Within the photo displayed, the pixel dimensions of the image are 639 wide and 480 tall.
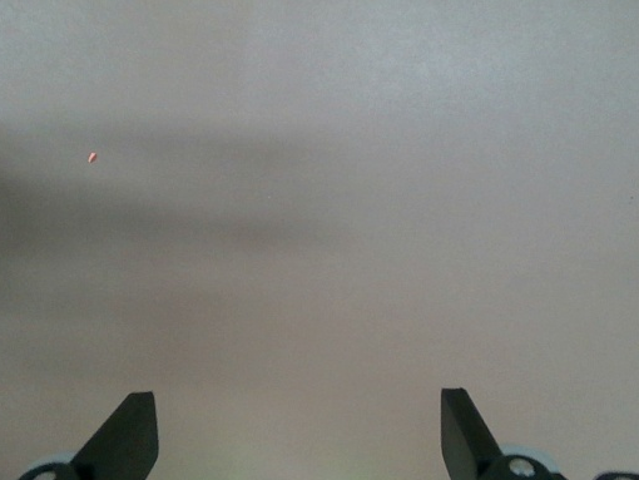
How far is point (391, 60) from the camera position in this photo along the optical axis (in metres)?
0.534

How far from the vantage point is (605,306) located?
0.611 meters

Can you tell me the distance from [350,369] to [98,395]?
13.77 inches

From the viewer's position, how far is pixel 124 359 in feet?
2.172

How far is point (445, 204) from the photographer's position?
22.87 inches

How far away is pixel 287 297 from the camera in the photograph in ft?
2.052

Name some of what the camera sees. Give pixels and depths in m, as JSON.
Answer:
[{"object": "tiny orange crumb", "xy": [93, 156], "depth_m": 0.581}]

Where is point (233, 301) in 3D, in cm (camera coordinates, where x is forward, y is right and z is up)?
(63.0, -11.0, -7.8)

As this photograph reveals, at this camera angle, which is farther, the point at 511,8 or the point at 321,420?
the point at 321,420

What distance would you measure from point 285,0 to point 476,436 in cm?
51.3

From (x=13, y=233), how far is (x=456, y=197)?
1.814 ft

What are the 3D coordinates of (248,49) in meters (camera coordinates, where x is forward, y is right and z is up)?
(0.537, -0.079, 0.214)

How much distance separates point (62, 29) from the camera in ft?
1.768

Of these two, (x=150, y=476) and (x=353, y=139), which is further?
(x=150, y=476)

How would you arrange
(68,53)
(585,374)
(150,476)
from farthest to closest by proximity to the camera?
(150,476) → (585,374) → (68,53)

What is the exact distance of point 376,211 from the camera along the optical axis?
587 millimetres

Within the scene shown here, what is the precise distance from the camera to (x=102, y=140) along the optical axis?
0.575 meters

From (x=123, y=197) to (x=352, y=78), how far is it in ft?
1.020
